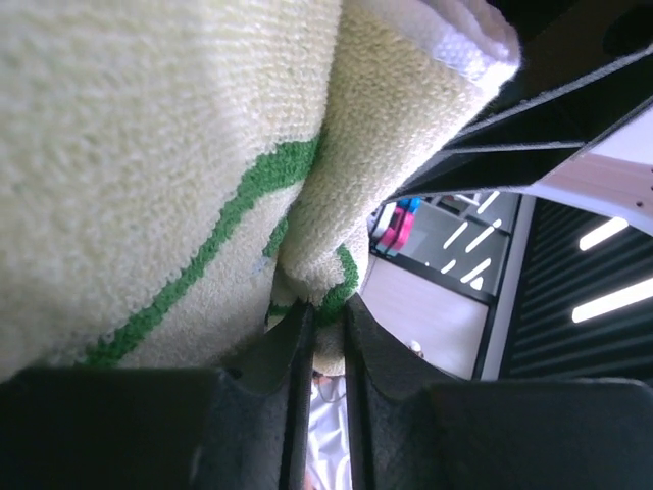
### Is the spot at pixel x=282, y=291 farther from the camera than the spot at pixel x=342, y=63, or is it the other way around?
The spot at pixel x=282, y=291.

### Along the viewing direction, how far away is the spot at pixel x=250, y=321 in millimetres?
About 103 mm from the camera.

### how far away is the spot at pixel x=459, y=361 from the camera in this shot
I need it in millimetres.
I'd estimate 4004 mm.

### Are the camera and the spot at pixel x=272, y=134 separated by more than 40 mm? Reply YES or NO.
YES

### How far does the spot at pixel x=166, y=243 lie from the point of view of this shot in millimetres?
It's roughly 63 mm from the lens.

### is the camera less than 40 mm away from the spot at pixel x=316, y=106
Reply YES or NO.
NO

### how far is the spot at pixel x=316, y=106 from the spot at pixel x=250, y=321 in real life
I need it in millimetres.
About 55 mm.

